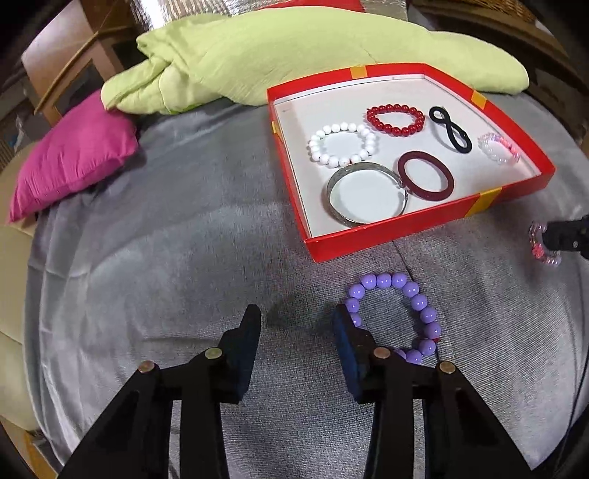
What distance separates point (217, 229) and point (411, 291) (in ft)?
0.502

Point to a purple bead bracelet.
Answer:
[401, 316]

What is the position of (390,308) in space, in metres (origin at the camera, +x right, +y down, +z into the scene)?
(0.056, 0.032, 0.120)

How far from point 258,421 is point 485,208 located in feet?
0.699

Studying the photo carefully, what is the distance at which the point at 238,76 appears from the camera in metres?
0.240

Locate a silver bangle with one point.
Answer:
(364, 193)

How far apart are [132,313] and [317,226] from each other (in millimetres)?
181

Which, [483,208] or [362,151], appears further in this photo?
[362,151]

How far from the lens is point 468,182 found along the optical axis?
14.0 cm

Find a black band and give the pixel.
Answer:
(451, 129)

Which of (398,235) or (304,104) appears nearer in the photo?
(398,235)

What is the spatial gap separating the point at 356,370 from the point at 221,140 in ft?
0.992

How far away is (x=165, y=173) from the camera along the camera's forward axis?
27.8 cm

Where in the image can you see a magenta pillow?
(74, 158)

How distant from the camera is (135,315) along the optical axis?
161 mm

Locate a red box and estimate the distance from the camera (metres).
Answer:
[387, 230], 0.128 metres

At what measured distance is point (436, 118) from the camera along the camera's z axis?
17.4 centimetres

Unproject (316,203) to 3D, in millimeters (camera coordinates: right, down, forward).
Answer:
(17, -37, 169)

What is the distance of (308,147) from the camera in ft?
0.672

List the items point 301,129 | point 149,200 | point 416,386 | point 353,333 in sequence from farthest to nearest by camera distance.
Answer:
point 149,200
point 301,129
point 353,333
point 416,386

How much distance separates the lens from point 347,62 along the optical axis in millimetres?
238

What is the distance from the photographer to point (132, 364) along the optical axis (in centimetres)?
13.7

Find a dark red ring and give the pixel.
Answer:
(425,176)
